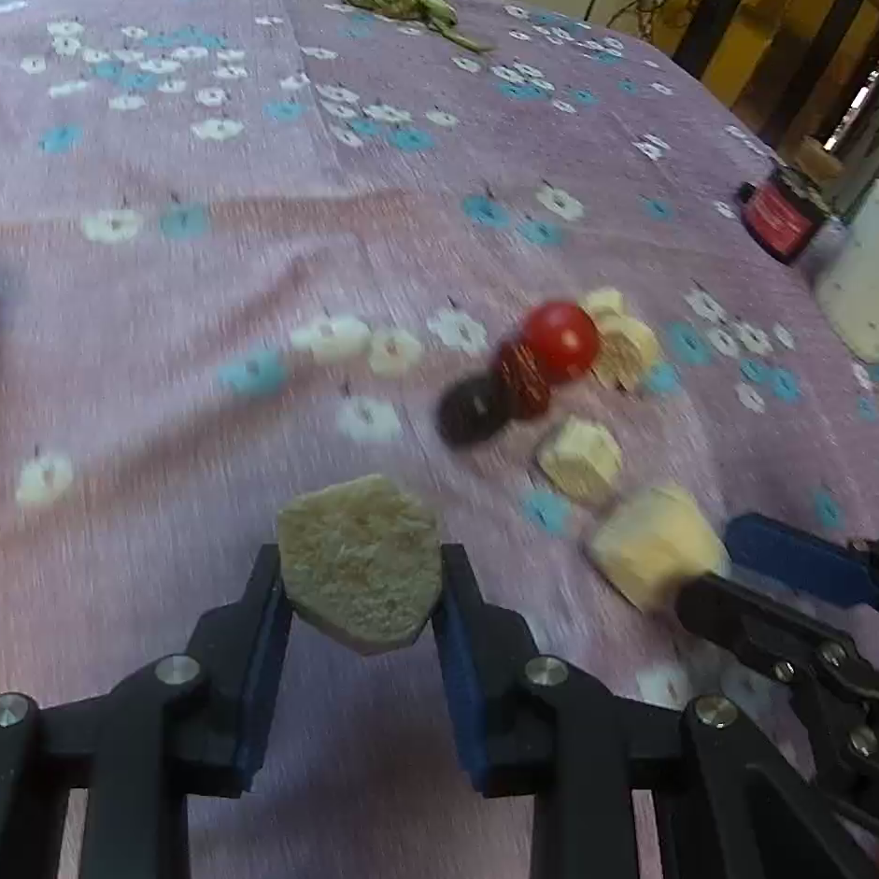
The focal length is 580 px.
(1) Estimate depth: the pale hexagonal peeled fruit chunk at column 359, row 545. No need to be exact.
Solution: 100mm
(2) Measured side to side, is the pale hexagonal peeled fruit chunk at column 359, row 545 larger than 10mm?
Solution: yep
